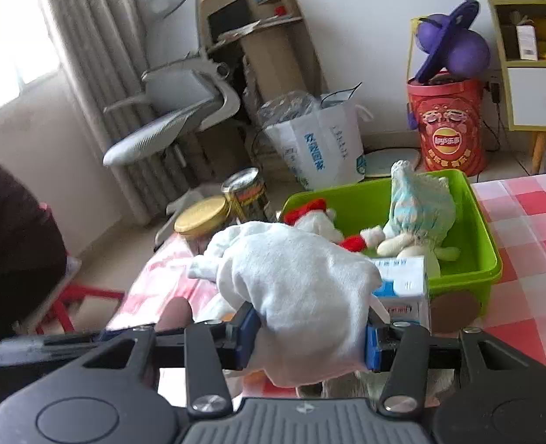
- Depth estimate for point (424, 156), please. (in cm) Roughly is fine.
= 110
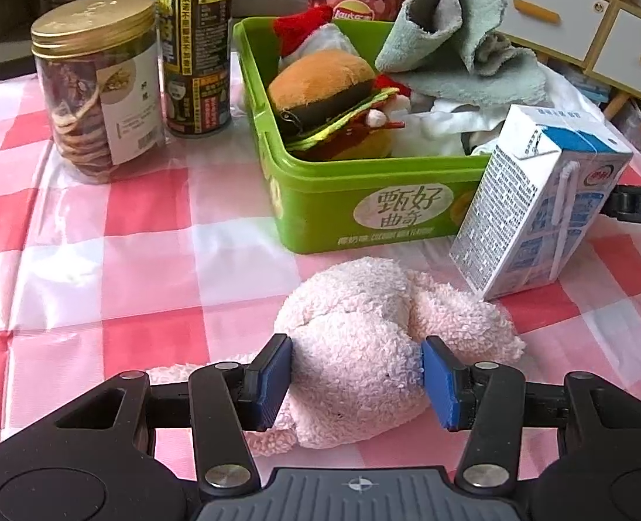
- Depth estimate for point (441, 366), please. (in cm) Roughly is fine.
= 11
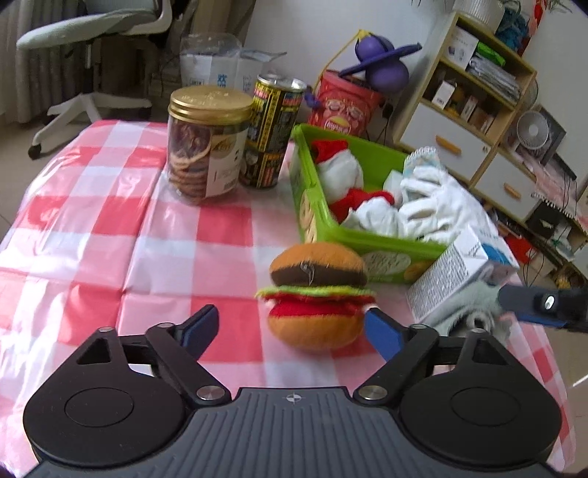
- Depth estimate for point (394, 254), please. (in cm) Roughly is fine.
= 23
